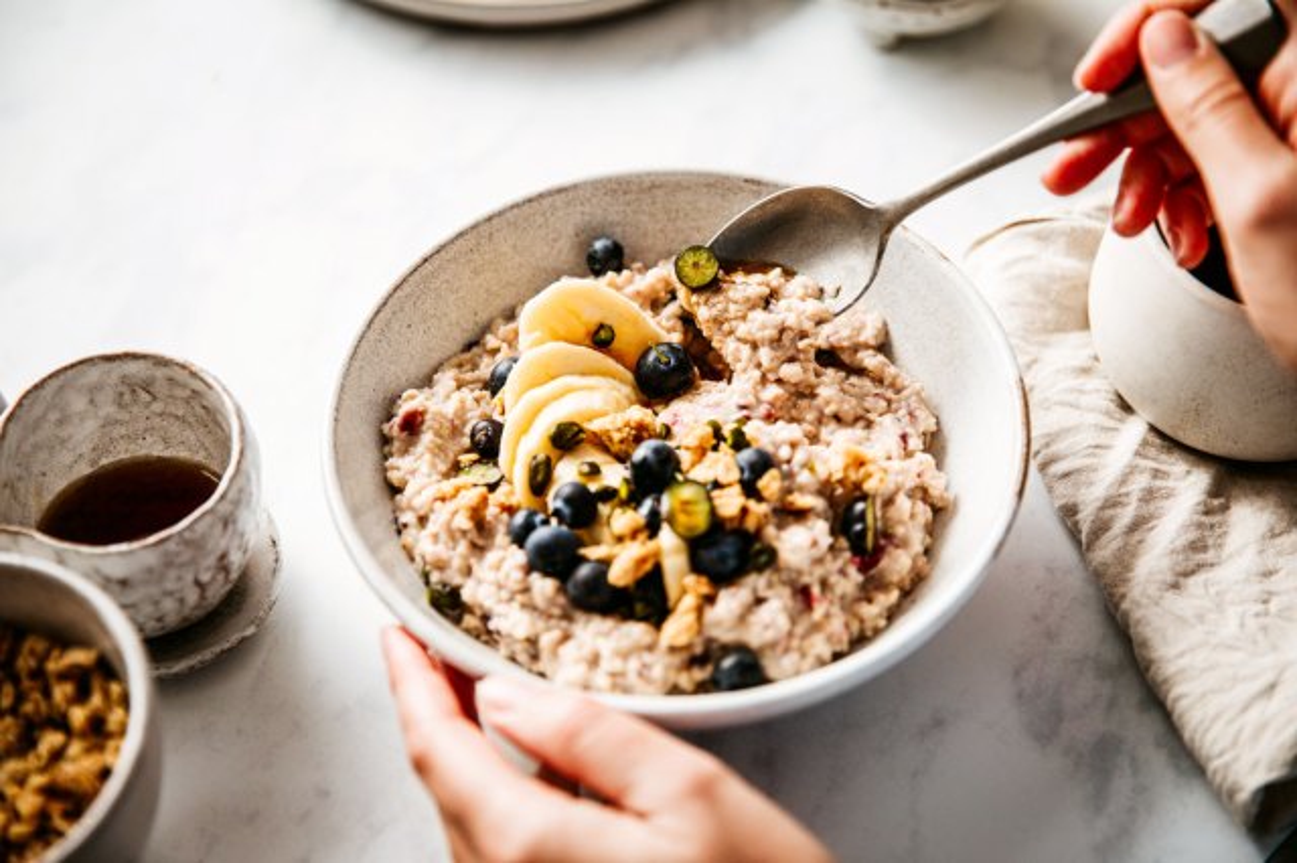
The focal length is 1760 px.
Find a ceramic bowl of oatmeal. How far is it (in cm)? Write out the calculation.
Pixel: (673, 454)
Edge pixels: (333, 424), (1020, 485)
Apparent size = sqrt((1020 - 333)^2 + (485 - 424)^2) = 690 px
True size: about 16.5 cm
Distance from the camera = focal length * true size / apparent size = 1760 * 16.5 / 690 = 42.1 cm
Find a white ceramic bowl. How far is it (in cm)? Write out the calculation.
Pixel: (653, 236)
Edge pixels: (349, 357), (1024, 454)
Apparent size = sqrt((1024 - 349)^2 + (454 - 357)^2) = 682 px
True size: about 17.0 cm
Distance from the camera = focal length * true size / apparent size = 1760 * 17.0 / 682 = 43.9 cm
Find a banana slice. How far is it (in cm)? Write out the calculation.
Pixel: (586, 317)
Edge pixels: (523, 308), (665, 333)
Apparent size = sqrt((665 - 523)^2 + (333 - 308)^2) = 144 px
True size: about 3.6 cm
Distance from the camera = focal length * true size / apparent size = 1760 * 3.6 / 144 = 44.0 cm
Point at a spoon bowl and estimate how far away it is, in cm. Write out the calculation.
Pixel: (811, 238)
Edge pixels: (724, 227), (882, 248)
Apparent size = sqrt((882 - 724)^2 + (248 - 227)^2) = 159 px
True size: about 4.1 cm
Distance from the camera = focal length * true size / apparent size = 1760 * 4.1 / 159 = 45.4 cm
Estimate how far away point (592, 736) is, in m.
0.364
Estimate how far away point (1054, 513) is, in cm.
45.5
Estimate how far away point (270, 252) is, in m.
0.519
